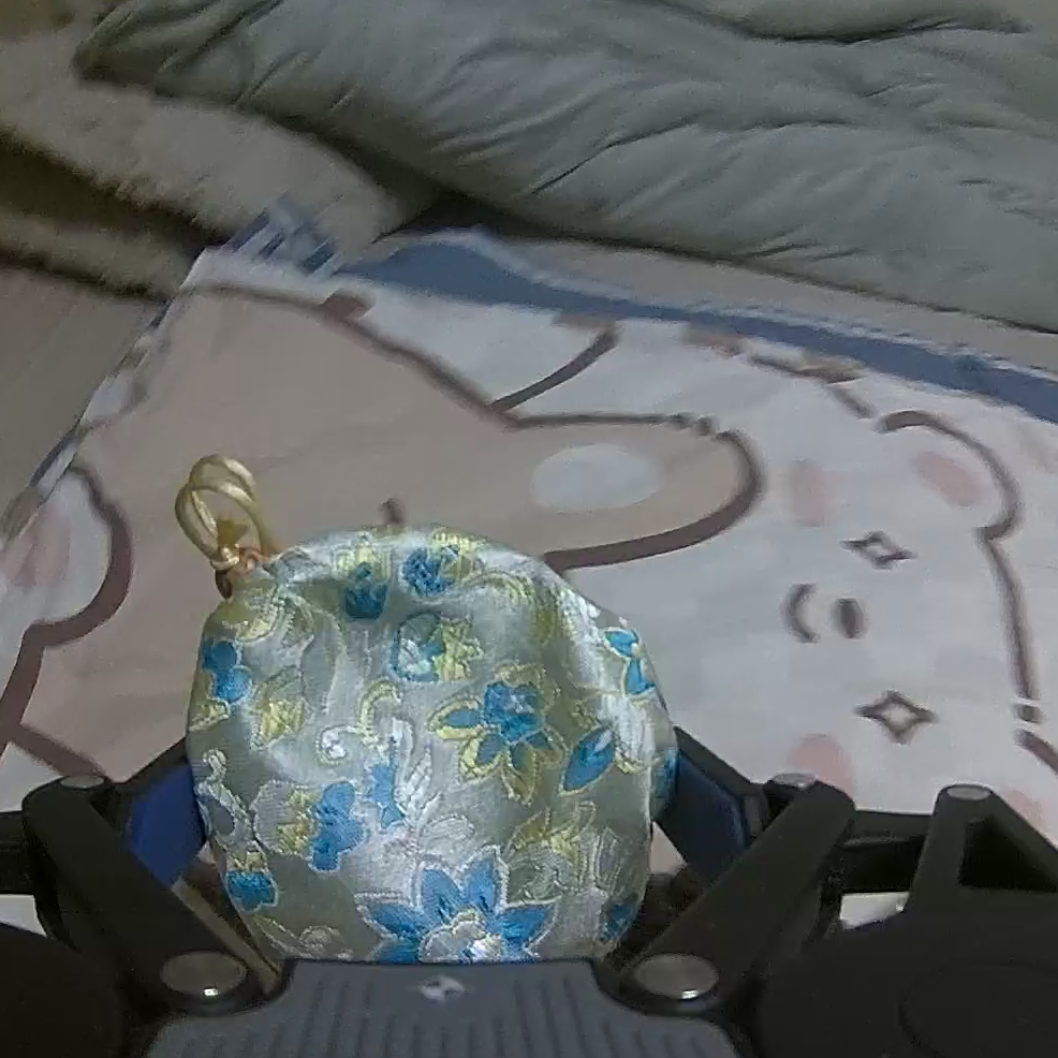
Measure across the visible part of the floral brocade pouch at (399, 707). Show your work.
Real size ≈ 7.5 cm
Edge pixels: (189, 712), (662, 702)
Size in pixels = sqrt((662 - 189)^2 + (712 - 702)^2) = 473 px
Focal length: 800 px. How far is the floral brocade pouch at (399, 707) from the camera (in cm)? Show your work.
Depth = focal length * real size / size in pixels = 800 * 7.5 / 473 = 12.7 cm
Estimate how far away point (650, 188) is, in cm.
57.5
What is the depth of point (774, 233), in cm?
58.0
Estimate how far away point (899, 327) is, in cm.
54.4
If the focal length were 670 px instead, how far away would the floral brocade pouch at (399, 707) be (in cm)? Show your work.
Depth = focal length * real size / size in pixels = 670 * 7.5 / 473 = 10.6 cm
